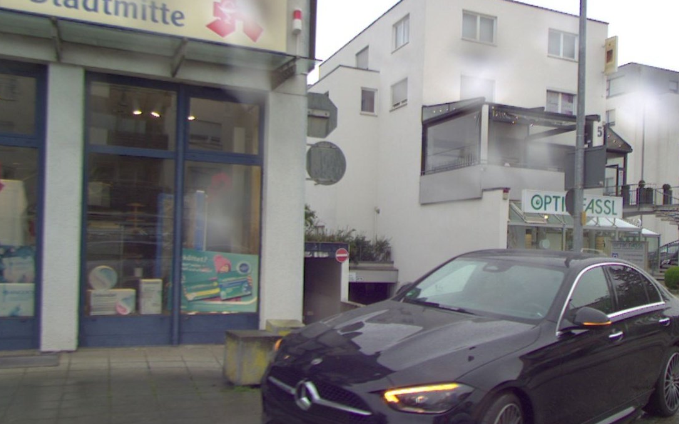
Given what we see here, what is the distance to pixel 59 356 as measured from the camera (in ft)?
22.4

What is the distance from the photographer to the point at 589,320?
419 centimetres

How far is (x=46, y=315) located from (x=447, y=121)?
23.5 metres

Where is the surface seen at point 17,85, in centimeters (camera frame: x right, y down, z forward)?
(-401, -150, 819)

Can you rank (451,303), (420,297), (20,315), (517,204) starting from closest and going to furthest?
1. (451,303)
2. (420,297)
3. (20,315)
4. (517,204)

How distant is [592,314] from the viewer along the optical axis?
13.8 feet

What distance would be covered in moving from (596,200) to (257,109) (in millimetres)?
18831

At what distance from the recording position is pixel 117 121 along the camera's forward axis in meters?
10.3

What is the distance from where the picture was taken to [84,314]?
24.4ft

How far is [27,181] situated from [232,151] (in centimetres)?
238

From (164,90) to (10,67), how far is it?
5.45 ft

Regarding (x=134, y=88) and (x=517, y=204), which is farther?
(x=517, y=204)

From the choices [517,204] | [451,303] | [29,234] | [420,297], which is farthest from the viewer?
[517,204]

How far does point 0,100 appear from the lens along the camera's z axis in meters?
9.11

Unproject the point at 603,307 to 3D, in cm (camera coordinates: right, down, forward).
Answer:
(222, 77, 502)

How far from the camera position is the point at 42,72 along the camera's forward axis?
23.5 ft

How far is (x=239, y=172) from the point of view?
8.35 metres

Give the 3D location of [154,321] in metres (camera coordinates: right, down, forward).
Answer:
(-2.17, 1.25, 7.47)

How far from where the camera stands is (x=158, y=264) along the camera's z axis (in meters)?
8.73

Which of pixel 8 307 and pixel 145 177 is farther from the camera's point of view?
pixel 145 177

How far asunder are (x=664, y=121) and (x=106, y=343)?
5271 cm

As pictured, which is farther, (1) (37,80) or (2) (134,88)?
(2) (134,88)

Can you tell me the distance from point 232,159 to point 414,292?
3.48 metres
